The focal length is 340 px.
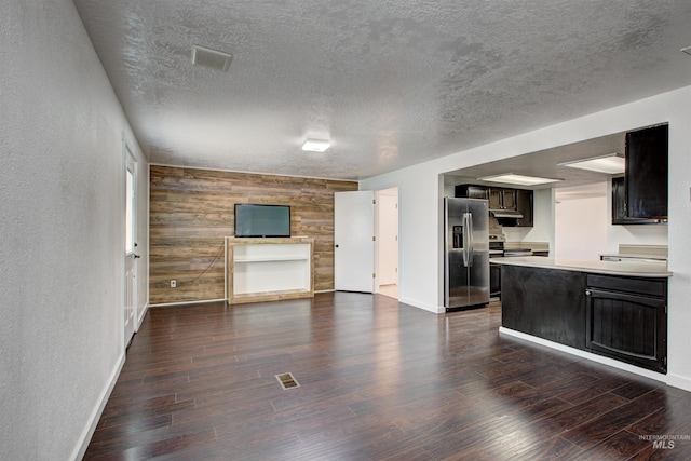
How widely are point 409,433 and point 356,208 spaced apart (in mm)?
5075

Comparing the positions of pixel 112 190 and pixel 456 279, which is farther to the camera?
pixel 456 279

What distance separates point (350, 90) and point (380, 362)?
241cm

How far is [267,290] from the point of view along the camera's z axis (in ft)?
20.6

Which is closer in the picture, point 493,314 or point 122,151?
point 122,151

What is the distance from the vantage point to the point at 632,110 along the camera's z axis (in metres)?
2.92

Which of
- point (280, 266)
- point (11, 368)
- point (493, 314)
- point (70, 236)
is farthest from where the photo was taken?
point (280, 266)

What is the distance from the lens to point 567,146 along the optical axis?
11.4 ft

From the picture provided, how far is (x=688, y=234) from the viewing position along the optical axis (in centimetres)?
264

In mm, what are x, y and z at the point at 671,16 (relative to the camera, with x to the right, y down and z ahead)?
(1713, -1125, 1792)

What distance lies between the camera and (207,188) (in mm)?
5914

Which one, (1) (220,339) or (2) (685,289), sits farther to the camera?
(1) (220,339)

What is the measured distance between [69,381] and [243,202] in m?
4.70

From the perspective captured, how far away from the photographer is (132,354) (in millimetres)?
3348

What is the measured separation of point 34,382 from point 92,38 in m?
1.87

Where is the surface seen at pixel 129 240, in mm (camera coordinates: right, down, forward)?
(-2461, 110, 3873)

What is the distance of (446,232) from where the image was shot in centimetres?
521

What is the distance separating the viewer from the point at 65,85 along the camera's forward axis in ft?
5.38

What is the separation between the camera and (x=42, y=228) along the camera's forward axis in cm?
136

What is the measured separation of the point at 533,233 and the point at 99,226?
23.8 feet

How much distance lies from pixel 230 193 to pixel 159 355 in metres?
3.33

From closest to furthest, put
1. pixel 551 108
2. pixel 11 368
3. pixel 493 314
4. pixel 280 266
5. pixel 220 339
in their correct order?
pixel 11 368, pixel 551 108, pixel 220 339, pixel 493 314, pixel 280 266

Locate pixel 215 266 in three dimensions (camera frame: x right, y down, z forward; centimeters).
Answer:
(-228, 62, 596)
